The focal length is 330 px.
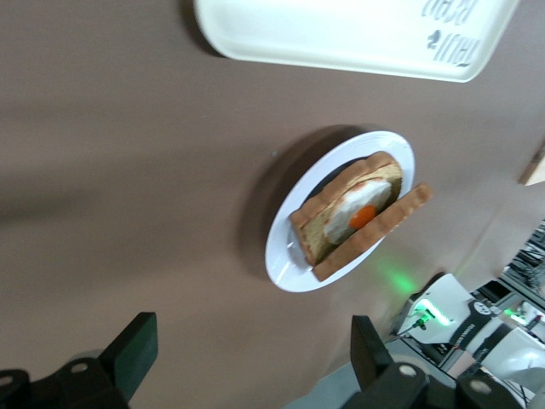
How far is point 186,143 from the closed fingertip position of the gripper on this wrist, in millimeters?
158

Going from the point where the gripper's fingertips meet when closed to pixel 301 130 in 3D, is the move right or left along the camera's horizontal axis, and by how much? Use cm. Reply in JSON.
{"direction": "right", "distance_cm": 3.5}

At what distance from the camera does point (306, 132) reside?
12.64 inches

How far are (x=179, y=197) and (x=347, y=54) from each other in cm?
19.4

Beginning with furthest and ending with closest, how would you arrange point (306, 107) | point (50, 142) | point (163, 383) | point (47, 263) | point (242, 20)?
point (163, 383)
point (306, 107)
point (47, 263)
point (242, 20)
point (50, 142)

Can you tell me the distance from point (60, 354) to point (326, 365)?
588 mm

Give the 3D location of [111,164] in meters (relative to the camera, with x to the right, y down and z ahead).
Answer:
(-0.117, -0.032, 0.235)

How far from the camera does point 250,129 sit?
11.18 inches

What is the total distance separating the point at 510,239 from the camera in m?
1.082

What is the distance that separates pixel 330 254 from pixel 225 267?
4.55 inches

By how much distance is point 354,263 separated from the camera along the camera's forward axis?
0.456m

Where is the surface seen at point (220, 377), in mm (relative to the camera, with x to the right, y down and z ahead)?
(-83, 256, 496)

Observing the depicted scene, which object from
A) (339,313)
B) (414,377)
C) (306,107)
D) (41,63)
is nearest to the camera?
(414,377)

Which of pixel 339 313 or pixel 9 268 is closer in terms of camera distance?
pixel 9 268

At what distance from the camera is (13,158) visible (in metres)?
0.200

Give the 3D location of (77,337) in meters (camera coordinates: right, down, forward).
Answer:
(-0.183, 0.120, 0.303)

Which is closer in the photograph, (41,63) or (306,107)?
(41,63)

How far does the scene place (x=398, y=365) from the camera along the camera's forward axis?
0.110 m

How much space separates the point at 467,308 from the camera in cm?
76.8

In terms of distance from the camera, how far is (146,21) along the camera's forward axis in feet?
0.654

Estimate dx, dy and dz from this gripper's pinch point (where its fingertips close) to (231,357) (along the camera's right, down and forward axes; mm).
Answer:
(-54, 156, 316)

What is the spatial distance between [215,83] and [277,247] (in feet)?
0.571

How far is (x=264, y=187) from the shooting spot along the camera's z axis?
13.03 inches

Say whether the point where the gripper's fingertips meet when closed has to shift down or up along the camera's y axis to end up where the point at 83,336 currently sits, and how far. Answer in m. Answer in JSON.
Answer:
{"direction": "down", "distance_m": 0.058}

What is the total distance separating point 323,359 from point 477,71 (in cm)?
59.6

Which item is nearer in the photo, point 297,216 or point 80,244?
point 80,244

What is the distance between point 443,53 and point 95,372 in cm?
42.4
